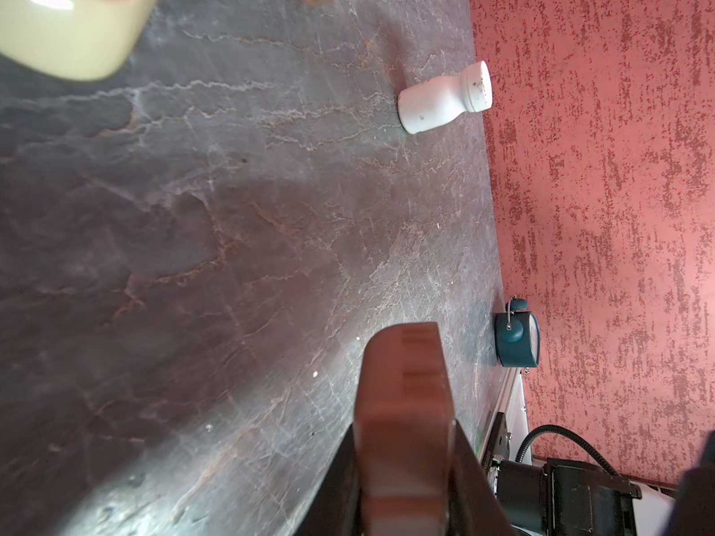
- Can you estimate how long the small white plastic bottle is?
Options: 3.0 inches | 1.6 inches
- 3.0 inches
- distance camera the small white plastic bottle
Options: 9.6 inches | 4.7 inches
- 9.6 inches
